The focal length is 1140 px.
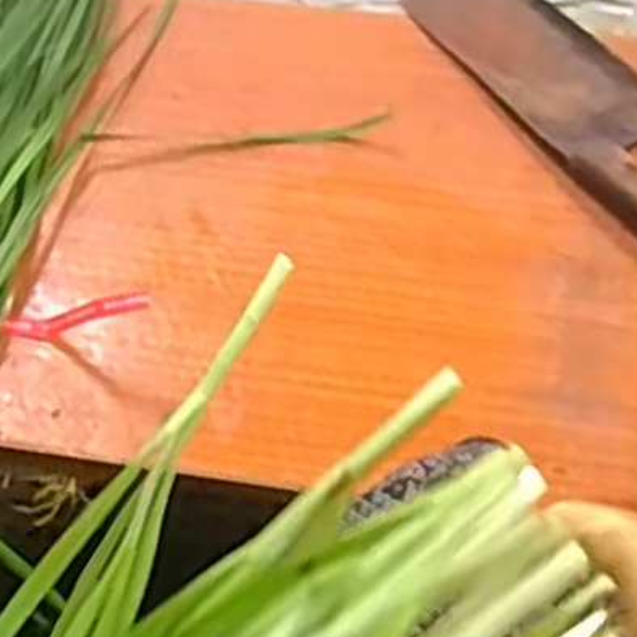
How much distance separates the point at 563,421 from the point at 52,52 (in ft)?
1.305

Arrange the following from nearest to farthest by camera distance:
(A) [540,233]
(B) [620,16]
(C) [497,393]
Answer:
(C) [497,393]
(A) [540,233]
(B) [620,16]

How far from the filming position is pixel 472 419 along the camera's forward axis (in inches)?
25.16

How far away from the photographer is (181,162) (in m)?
0.731

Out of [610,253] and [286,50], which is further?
[286,50]

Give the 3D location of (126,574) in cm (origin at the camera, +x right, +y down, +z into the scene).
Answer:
(-4.8, 6.4, 27.8)

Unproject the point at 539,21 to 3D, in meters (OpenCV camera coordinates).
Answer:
(0.145, -0.197, 0.805)

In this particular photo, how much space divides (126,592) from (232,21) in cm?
59.4

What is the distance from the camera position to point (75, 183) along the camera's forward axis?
711mm

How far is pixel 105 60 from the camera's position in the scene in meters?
0.763

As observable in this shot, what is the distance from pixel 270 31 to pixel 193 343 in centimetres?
25.6

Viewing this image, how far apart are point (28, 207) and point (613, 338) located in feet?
1.156

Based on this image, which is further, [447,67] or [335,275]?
[447,67]

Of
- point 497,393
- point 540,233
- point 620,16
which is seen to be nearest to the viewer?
point 497,393

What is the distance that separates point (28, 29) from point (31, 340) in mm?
226

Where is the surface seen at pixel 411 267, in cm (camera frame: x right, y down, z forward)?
(5.5, -3.0, 70.4)

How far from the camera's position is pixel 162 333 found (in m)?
0.670

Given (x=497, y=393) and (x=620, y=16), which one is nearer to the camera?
(x=497, y=393)

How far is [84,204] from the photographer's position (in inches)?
27.93

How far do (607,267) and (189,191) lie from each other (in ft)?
0.841

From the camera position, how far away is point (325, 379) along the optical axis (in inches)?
25.97

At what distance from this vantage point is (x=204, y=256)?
0.695 m

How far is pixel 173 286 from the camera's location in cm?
68.4
